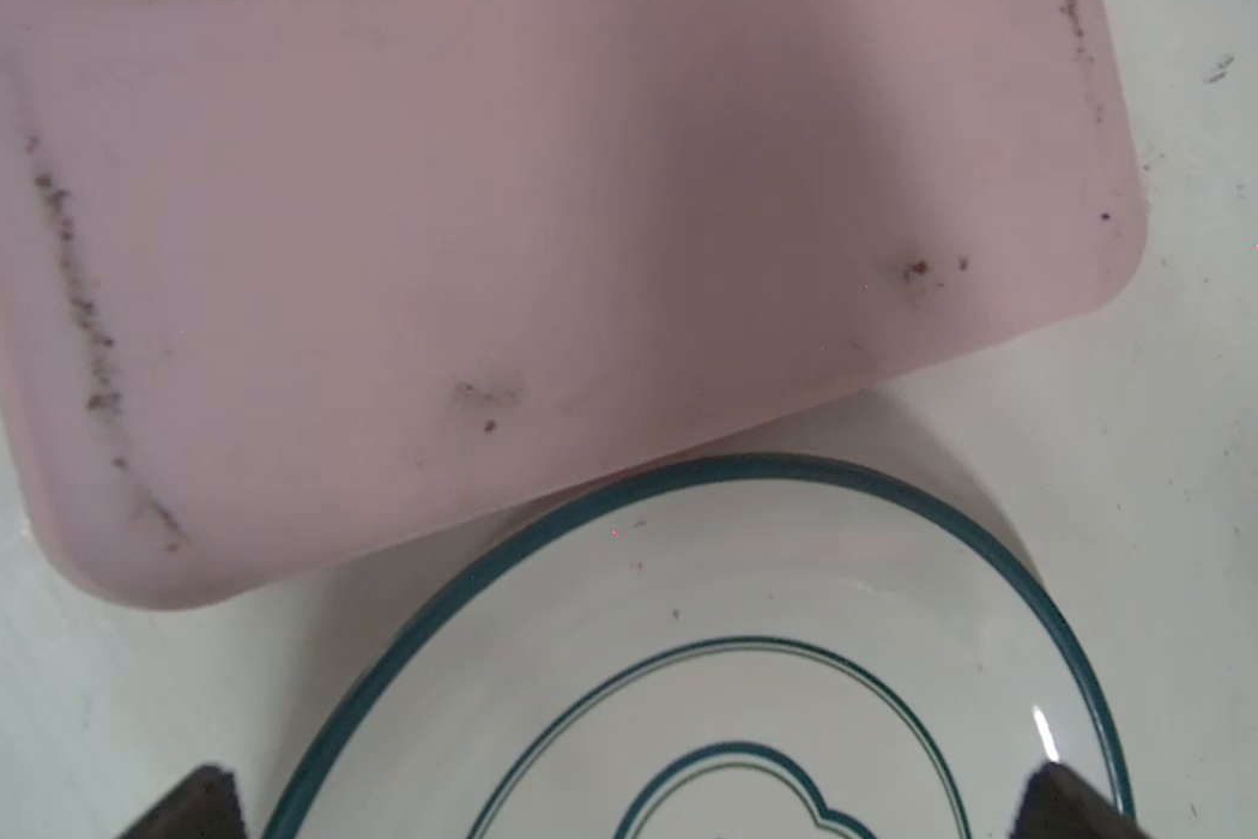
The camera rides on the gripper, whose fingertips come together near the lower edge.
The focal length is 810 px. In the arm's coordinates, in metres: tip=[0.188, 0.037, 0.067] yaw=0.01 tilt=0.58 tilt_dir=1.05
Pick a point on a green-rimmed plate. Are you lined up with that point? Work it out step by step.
Green-rimmed plate: pixel (640, 826)
Spot straight below the gripper: (516, 651)
Offset right in the image: about 0.025 m
Offset up in the image: about -0.034 m
Image right, in the arm's axes = (cos(yaw), sin(yaw)) = (cos(0.01), sin(0.01)) = (1.000, 0.010)
Image up, in the arm's axes = (-sin(yaw), cos(yaw)) = (-0.010, 1.000)
Move = offset right * image right + offset up * image up = 0.025 * (1.000, 0.010) + (-0.034) * (-0.010, 1.000) = (0.025, -0.034) m
Target = tip + move = (0.188, 0.037) + (0.025, -0.034) = (0.213, 0.003) m
Length of the move = sqrt(0.025^2 + (-0.034)^2) = 0.042 m
Lined up (within 0.02 m)? 0.042 >= 0.02, so no
